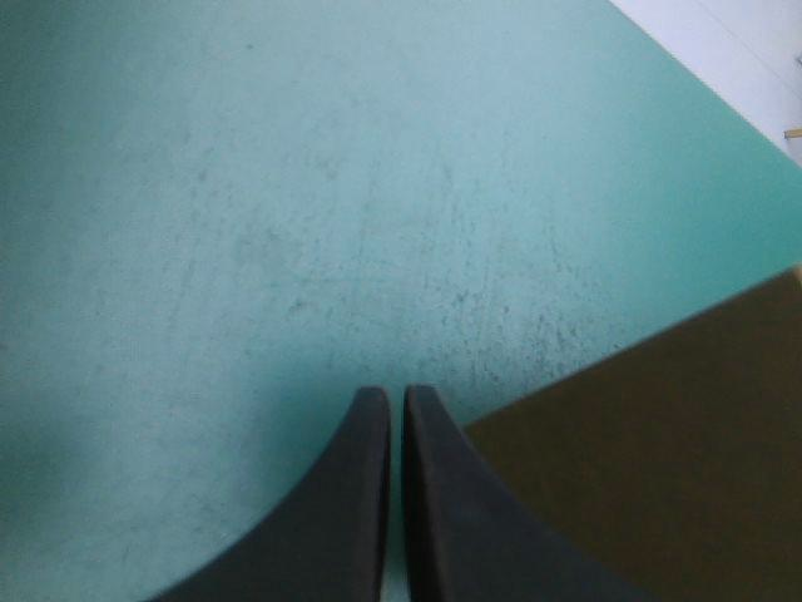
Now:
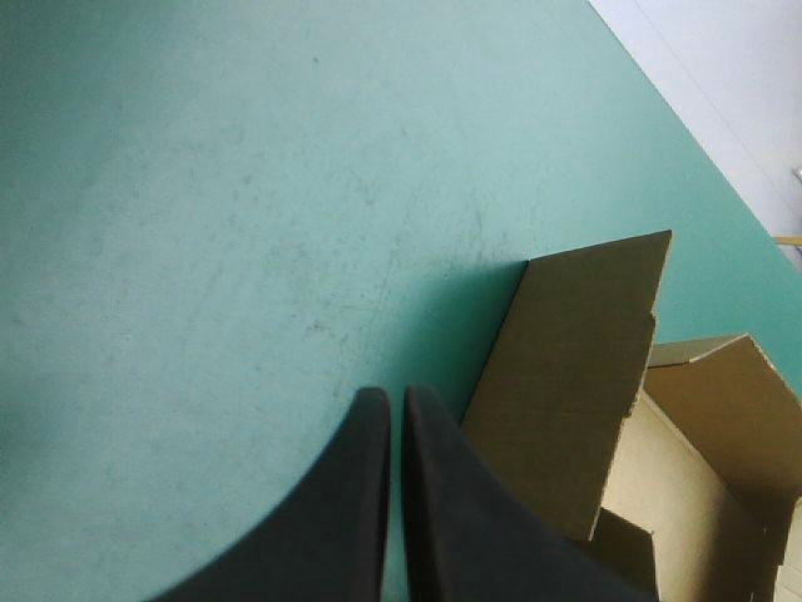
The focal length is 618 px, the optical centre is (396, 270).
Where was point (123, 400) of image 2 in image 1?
[119, 404]
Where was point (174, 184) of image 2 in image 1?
[131, 193]
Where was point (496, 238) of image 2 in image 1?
[469, 188]
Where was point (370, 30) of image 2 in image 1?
[301, 7]
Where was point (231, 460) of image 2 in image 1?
[236, 443]
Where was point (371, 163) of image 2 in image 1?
[326, 138]
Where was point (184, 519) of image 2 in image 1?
[201, 504]
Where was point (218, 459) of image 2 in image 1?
[224, 444]
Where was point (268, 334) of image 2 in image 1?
[252, 319]
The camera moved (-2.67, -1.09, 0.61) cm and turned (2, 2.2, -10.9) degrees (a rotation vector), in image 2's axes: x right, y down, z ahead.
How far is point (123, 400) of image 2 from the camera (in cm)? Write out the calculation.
In image 1: (119, 404)
Lens distortion: small
With the camera's turn undone = (119, 404) rotated by (-2, -2.2, 10.9) degrees = (65, 371)
Disparity in x = 65 - 123 = -58 px
Pixels from centre = 65 - 396 = -331 px
Depth = (focal length * move right - pixels from centre * move ahead) / disparity = (618 * (-2.67) - (-331) * 0.61) / (-58) = (-1650.06 - (-201.91)) / (-58) = -1448.15 / (-58) = 25.0 cm
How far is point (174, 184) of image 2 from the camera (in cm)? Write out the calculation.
In image 1: (131, 193)
Lens distortion: small
With the camera's turn undone = (131, 193) rotated by (-2, -2.2, 10.9) degrees = (122, 162)
Disparity in x = 122 - 174 = -52 px
Pixels from centre = 122 - 396 = -274 px
Depth = (focal length * move right - pixels from centre * move ahead) / disparity = (618 * (-2.67) - (-274) * 0.61) / (-52) = (-1650.06 - (-167.14)) / (-52) = -1482.92 / (-52) = 28.5 cm
